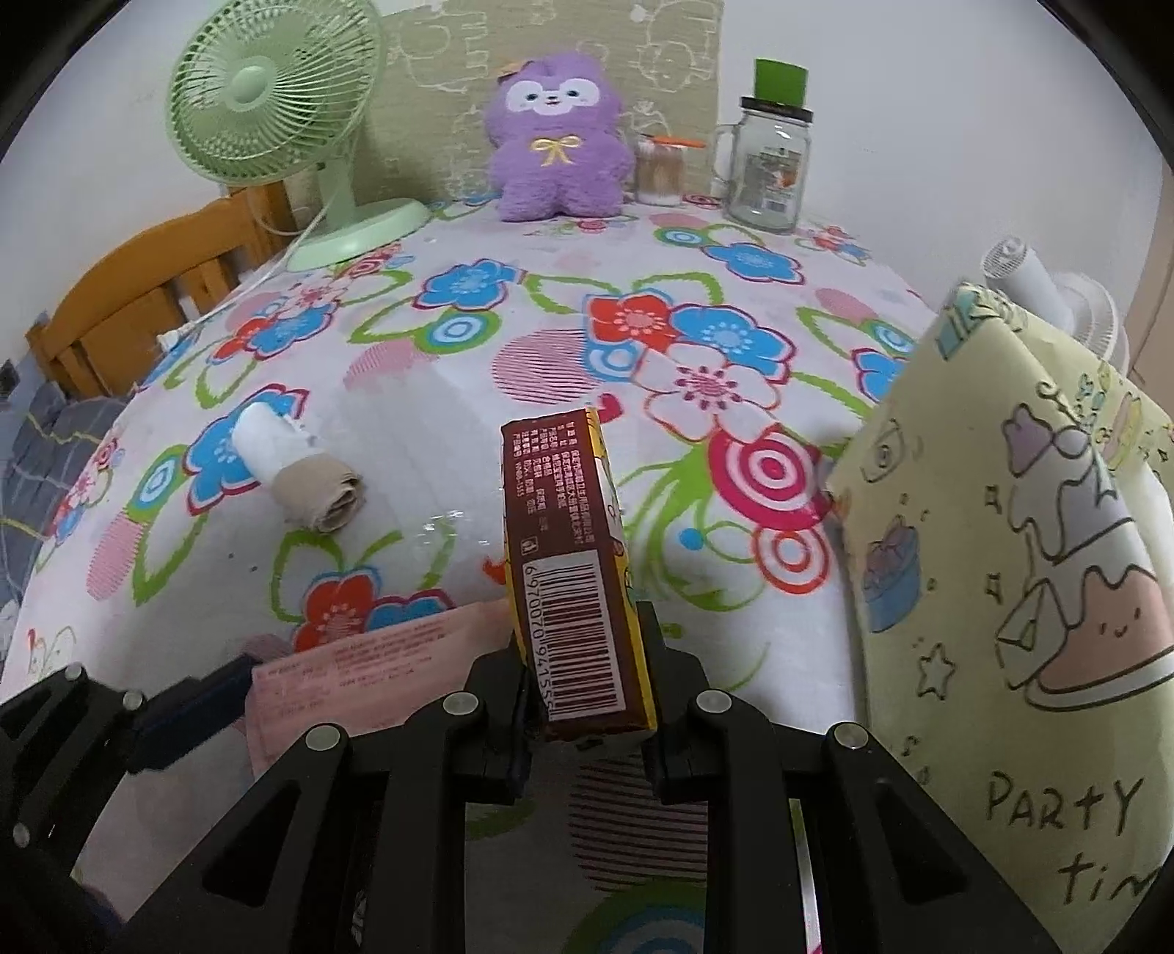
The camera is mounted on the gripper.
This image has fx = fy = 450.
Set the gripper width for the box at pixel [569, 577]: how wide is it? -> ~2.3 cm
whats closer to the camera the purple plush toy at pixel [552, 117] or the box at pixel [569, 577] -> the box
